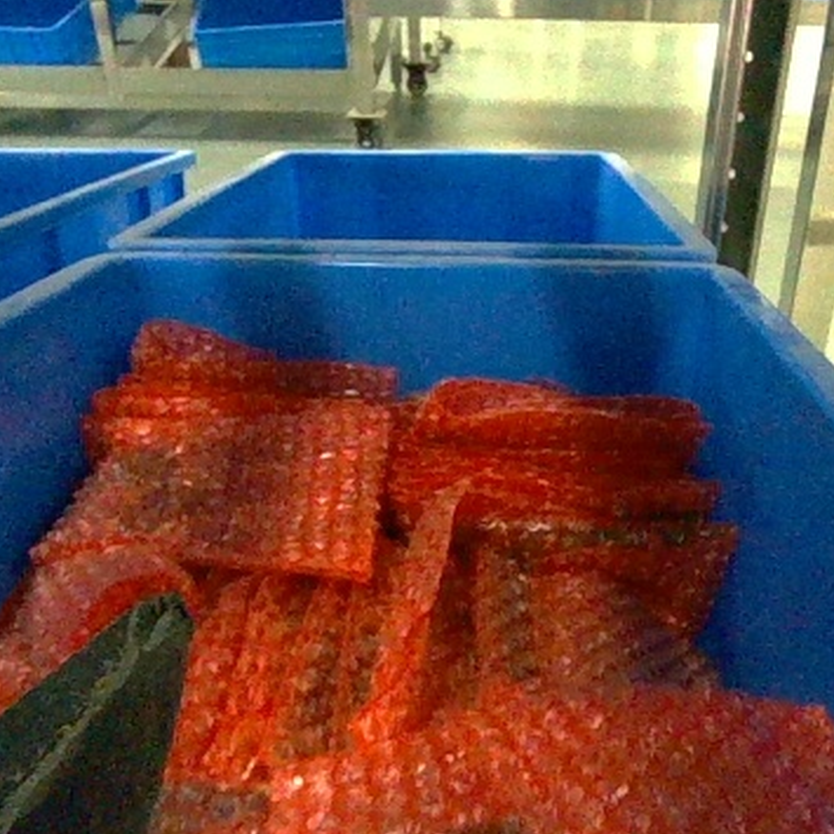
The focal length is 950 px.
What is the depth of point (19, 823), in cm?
6.8
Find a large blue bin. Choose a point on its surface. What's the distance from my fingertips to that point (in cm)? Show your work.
Where the fingertips would meet: pixel (562, 635), depth ~ 10.1 cm
Large blue bin: pixel (548, 205), depth ~ 96.6 cm
Ahead = object depth - fingertip depth = 96.6 - 10.1 = 86.5 cm
Right of the fingertips ~ 6.3 cm
Down from the fingertips ~ -24.5 cm
Straight-line distance = sqrt(ahead**2 + right**2 + down**2) = sqrt(86.5**2 + 6.3**2 + (-24.5)**2) = 90.1 cm
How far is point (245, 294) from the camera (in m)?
0.52
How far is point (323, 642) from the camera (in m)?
0.34
